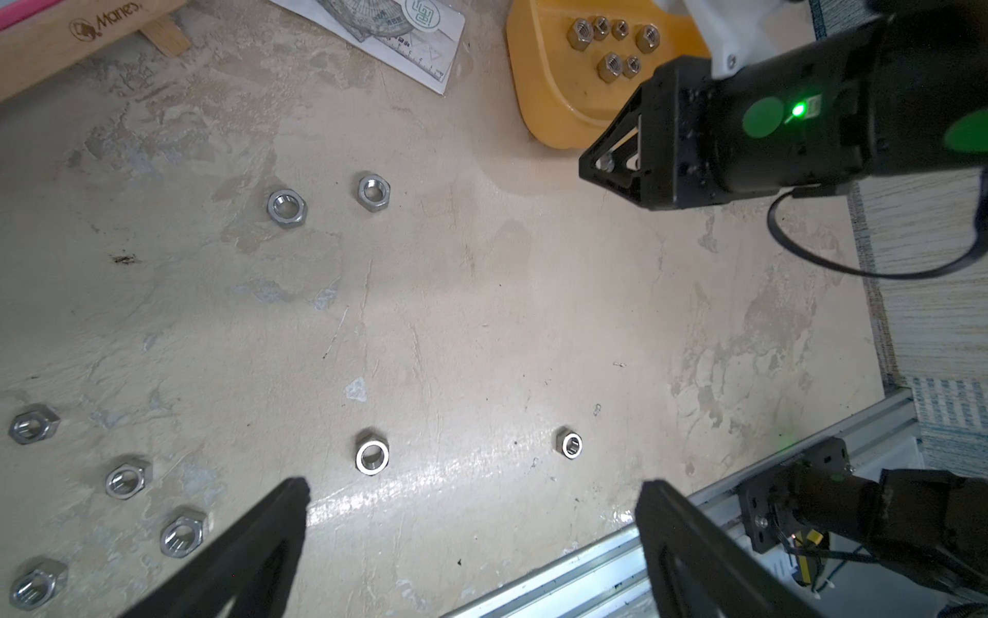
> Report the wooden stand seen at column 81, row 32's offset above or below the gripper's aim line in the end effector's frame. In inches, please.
up 4.9 inches
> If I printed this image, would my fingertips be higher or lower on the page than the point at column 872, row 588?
higher
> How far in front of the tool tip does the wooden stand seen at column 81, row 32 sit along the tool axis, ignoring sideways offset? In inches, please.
6.2 inches
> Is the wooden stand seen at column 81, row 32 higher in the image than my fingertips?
yes
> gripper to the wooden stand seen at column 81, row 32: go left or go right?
left
